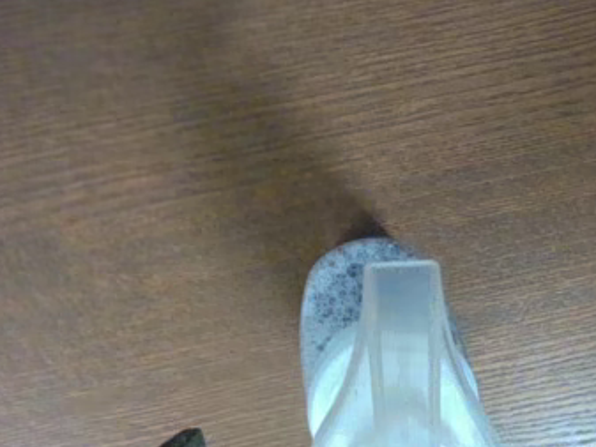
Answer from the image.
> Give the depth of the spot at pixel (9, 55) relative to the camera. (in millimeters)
The depth at the spot at pixel (9, 55) is 274 mm.
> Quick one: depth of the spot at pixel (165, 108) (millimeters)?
The spot at pixel (165, 108) is at a depth of 267 mm.
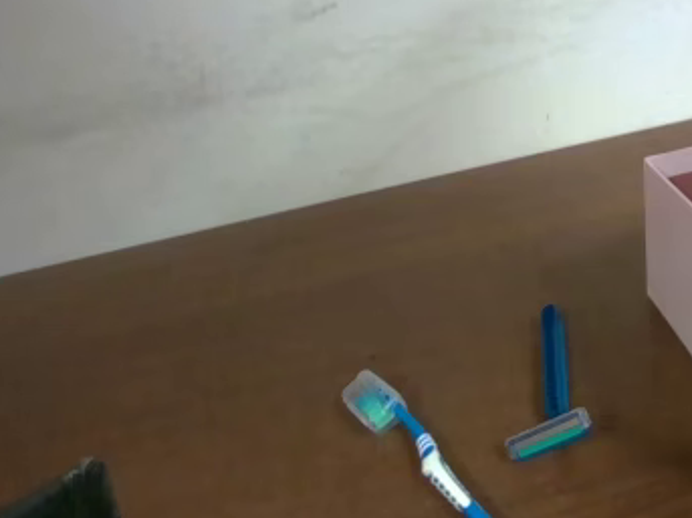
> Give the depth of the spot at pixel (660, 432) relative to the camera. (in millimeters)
The depth at the spot at pixel (660, 432) is 294 mm.
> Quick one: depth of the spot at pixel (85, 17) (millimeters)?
The spot at pixel (85, 17) is at a depth of 570 mm.
